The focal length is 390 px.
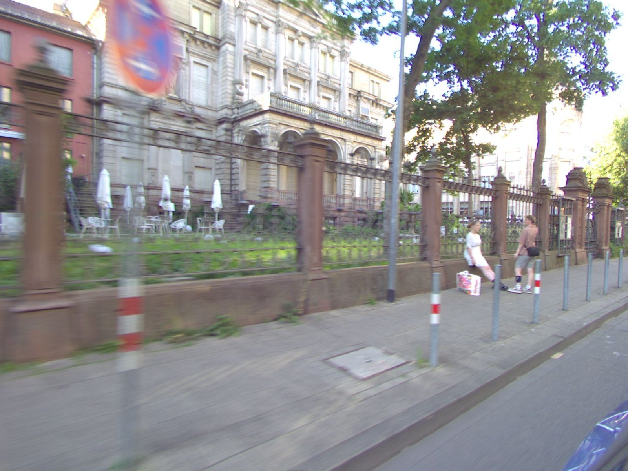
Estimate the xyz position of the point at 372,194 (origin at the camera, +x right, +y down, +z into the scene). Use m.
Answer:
(1.01, -0.68, 6.85)

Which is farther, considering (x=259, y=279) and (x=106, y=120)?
(x=259, y=279)

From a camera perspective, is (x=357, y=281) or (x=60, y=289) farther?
(x=357, y=281)

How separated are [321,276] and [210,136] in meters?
2.49

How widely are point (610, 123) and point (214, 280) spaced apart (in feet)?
106

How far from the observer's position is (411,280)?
740cm

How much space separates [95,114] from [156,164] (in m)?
22.6

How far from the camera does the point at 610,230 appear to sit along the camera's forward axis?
60.7 ft

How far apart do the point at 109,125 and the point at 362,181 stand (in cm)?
404

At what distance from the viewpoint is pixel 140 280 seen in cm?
466

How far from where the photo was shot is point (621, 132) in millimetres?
25382

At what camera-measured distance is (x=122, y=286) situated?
403 centimetres

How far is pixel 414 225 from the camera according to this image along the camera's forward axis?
7.76 m

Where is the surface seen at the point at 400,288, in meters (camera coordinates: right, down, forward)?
(1.57, 0.93, 7.16)

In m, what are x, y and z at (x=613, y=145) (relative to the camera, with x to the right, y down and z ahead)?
(19.07, -5.52, 25.68)

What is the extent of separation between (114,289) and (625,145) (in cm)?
3109

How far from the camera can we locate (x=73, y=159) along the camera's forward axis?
1807 cm

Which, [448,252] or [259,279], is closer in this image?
[259,279]

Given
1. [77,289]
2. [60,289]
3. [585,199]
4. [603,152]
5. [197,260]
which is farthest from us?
[603,152]

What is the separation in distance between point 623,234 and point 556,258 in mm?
9842

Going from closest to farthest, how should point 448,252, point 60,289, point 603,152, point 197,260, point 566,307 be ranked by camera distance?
point 60,289 < point 197,260 < point 566,307 < point 448,252 < point 603,152

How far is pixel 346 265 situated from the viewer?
6.96 m

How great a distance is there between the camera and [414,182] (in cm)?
774
